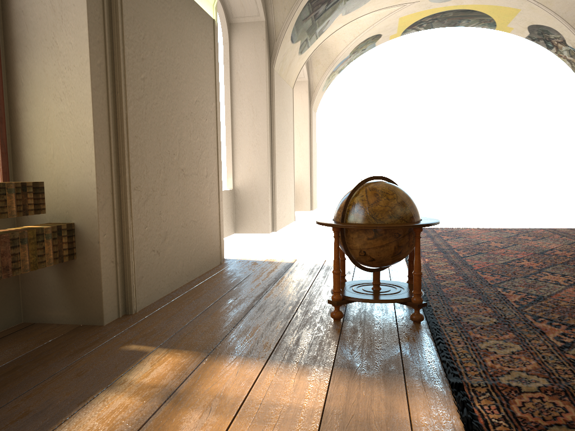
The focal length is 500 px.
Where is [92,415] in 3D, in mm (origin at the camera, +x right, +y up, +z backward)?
(-1204, -1174, -3072)

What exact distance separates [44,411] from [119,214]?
8.14ft

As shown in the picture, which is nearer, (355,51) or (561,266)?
(561,266)

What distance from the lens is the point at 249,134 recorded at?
1250 centimetres

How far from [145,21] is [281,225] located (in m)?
8.55

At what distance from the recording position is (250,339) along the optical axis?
4.47 meters

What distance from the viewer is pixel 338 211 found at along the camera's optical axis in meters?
5.12

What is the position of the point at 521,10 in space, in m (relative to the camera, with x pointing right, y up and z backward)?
(8.30, 7.64, -17.67)

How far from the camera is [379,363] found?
3.85 metres

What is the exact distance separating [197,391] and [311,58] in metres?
17.8

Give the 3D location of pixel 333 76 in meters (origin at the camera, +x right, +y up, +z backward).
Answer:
(1.93, 6.29, -20.96)

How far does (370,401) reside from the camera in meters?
3.20

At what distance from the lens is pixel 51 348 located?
430cm

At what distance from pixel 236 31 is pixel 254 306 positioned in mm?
8815

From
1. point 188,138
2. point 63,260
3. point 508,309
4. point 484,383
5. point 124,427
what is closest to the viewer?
point 124,427

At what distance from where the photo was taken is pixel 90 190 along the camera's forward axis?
15.9 ft

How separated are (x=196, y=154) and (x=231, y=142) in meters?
5.39

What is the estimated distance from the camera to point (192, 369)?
378cm

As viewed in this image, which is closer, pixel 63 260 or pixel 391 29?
pixel 63 260

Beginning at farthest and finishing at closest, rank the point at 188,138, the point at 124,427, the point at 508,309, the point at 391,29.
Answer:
the point at 391,29 > the point at 188,138 > the point at 508,309 > the point at 124,427

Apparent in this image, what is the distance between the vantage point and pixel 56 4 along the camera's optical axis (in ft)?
15.4

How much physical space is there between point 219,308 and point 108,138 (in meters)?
2.15

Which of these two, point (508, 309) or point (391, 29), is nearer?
point (508, 309)
